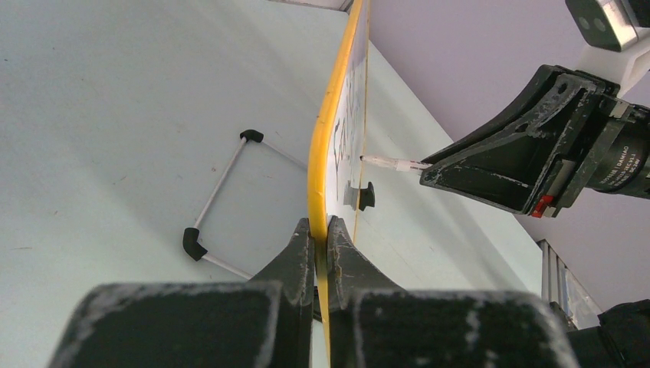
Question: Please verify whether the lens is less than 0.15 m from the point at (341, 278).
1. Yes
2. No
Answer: 1

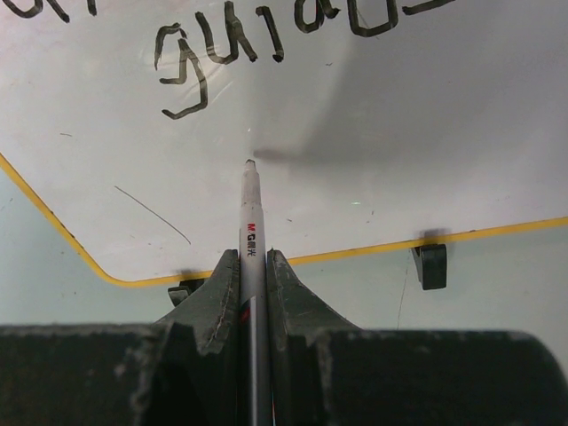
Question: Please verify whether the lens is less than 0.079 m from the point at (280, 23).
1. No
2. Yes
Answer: 1

